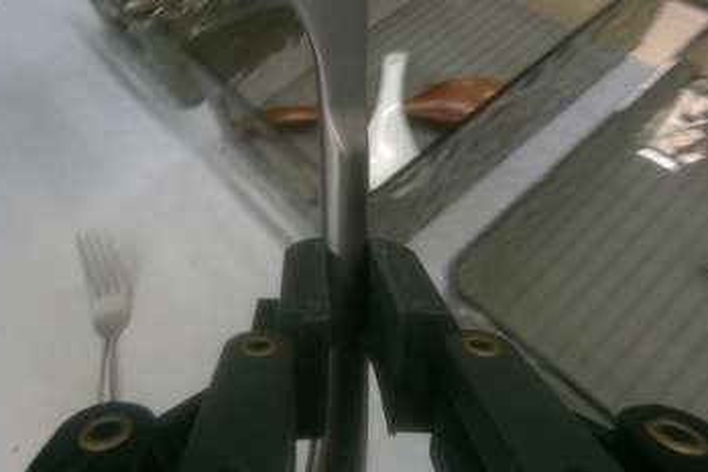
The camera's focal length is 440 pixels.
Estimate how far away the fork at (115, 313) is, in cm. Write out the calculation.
True size ≈ 2.4 cm
Edge pixels: (92, 317), (130, 312)
Size in the image = √((130 - 92)² + (317 - 312)²) = 38 px
Distance from the camera = focal length · true size / size in the image = 440 · 2.4 / 38 = 27.8 cm
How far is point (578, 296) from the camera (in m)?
0.225
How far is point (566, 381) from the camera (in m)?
0.208
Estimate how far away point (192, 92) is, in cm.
32.0
